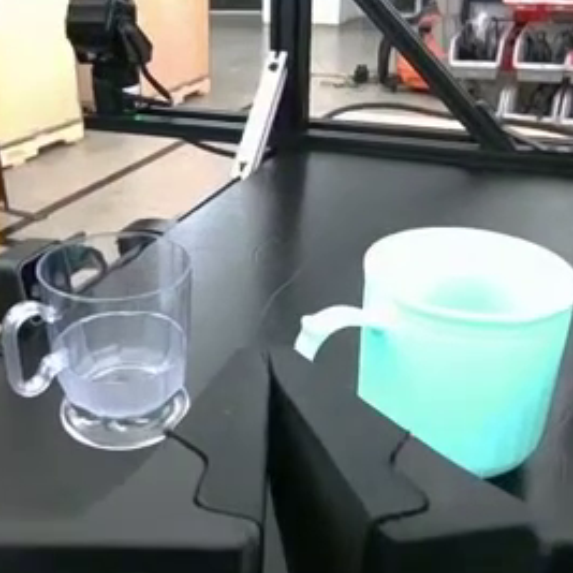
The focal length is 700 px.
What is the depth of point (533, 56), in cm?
202.2
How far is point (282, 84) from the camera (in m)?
0.73
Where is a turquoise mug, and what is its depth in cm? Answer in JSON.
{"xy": [471, 292], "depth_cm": 32.3}
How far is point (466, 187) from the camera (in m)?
0.64
